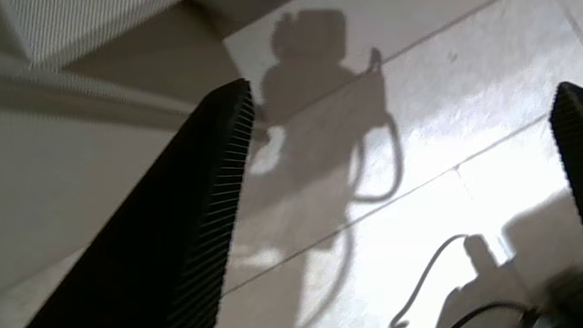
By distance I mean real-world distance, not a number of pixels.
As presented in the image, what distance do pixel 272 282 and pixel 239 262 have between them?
1.75 inches

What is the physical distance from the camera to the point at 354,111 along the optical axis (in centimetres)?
63.5

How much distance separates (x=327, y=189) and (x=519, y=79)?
0.257 metres

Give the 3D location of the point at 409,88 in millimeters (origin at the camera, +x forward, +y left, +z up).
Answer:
(627, -139, 88)

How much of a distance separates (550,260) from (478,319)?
0.345 ft

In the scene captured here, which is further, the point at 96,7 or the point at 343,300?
the point at 343,300

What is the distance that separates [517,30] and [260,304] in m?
0.436

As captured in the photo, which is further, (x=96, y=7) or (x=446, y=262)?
(x=446, y=262)

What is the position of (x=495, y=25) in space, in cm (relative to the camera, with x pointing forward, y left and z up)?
(61.4, -24.0, 16.3)

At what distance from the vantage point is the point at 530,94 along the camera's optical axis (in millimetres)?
606

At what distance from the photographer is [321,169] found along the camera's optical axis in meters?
0.638

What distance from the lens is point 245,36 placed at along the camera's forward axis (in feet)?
2.033

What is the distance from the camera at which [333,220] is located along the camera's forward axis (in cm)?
63.6

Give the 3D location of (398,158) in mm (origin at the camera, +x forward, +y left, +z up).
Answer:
(626, -125, 7)

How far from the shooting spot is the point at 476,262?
611 millimetres

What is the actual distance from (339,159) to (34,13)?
1.460 feet

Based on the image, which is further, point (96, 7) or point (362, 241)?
point (362, 241)

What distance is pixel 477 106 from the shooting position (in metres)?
0.615

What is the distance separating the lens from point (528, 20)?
609 millimetres

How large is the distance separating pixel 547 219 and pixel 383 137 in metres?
0.208

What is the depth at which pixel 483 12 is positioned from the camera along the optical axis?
0.617 m
